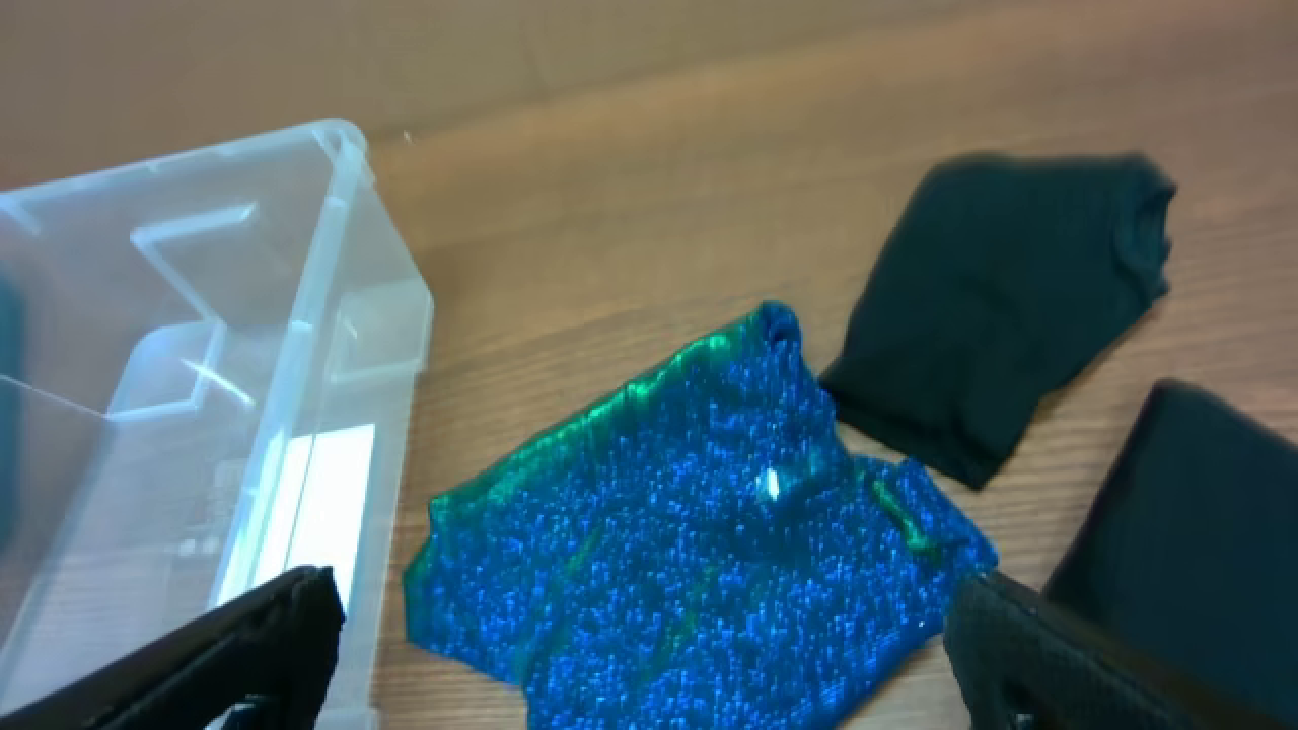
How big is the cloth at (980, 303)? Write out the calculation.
Physical size ≈ 21.3 cm
Edge pixels: (862, 430), (1118, 156)
Size in the image = √((1118 - 862)² + (430 - 156)²) = 375 px
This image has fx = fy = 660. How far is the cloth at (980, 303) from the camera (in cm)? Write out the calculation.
Distance = focal length × physical size / size in the image = 660 × 21.3 / 375 = 37.5 cm
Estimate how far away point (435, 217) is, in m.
0.53
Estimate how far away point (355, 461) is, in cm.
40.7
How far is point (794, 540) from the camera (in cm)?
31.2
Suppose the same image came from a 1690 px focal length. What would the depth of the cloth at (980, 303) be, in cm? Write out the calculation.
Distance = focal length × physical size / size in the image = 1690 × 21.3 / 375 = 96.0 cm
